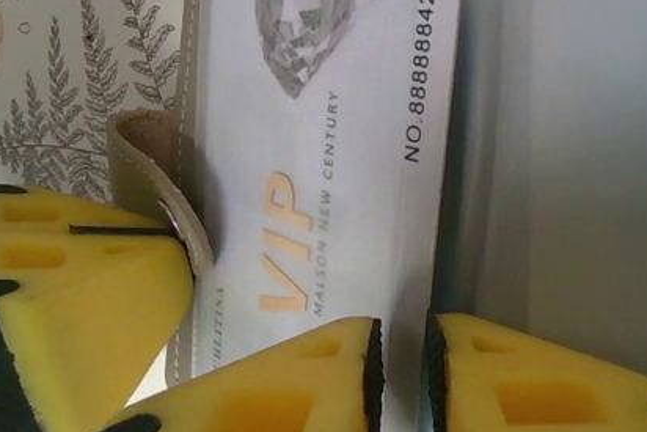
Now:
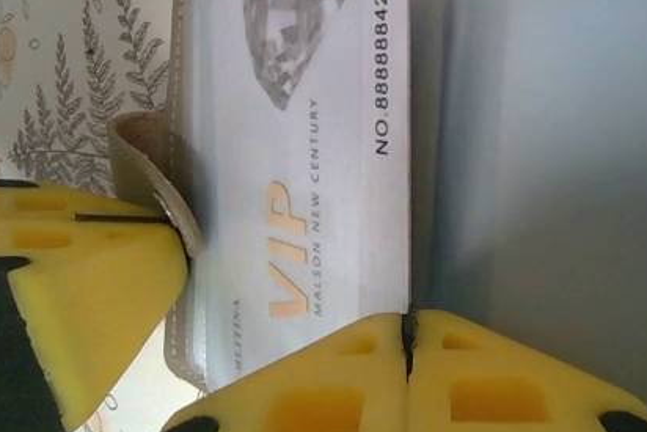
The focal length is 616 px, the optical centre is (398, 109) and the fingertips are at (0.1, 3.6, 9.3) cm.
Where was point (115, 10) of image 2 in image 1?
out of view
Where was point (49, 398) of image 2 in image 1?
out of view
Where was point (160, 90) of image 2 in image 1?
[170, 82]
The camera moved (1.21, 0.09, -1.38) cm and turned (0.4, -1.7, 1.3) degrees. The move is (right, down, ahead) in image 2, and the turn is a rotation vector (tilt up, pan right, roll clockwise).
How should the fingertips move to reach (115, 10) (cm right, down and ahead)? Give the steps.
Same point in image 1: out of view, so can't triangulate
Depth ~ 16.1 cm
Right of the camera = (x - centre x) * depth / focal length = (115 - 398) * 16.1 / 616 = -7.4 cm
Down from the camera = (y - centre y) * depth / focal length = (10 - 109) * 16.1 / 616 = -2.6 cm
Offset = (right, down, depth) - fingertips = (-7.4, -2.6, 16.1) - (0.1, 3.6, 9.3) = (-7.5, -6.2, 6.8) cm
If I closed now, would that point be between the fingertips? no
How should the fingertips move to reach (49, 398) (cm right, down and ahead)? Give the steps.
Same point in image 1: out of view, so can't triangulate
Depth ~ 11.1 cm
Right of the camera = (x - centre x) * depth / focal length = (49 - 398) * 11.1 / 616 = -6.3 cm
Down from the camera = (y - centre y) * depth / focal length = (398 - 109) * 11.1 / 616 = 5.2 cm
Offset = (right, down, depth) - fingertips = (-6.3, 5.2, 11.1) - (0.1, 3.6, 9.3) = (-6.4, 1.6, 1.8) cm
If I closed now, would that point be between the fingertips? no
